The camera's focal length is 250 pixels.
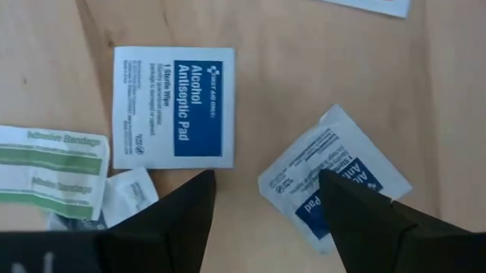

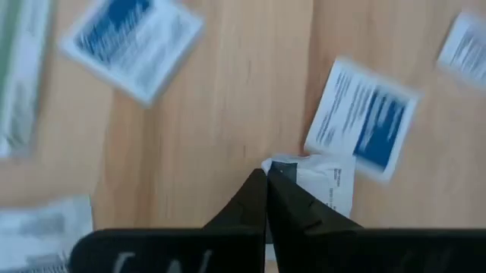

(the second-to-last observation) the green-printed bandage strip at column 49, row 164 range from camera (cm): 10.6
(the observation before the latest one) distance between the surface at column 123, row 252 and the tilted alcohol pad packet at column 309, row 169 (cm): 8.2
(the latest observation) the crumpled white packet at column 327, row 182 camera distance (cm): 11.5
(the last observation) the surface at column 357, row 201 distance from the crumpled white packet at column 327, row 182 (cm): 2.2
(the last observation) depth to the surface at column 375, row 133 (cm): 12.5
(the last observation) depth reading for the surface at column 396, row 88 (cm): 12.8
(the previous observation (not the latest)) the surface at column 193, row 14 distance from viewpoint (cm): 10.1
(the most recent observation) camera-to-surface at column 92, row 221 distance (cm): 10.9
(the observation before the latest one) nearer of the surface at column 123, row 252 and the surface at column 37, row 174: surface at column 123, row 252
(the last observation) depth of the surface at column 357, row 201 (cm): 12.2
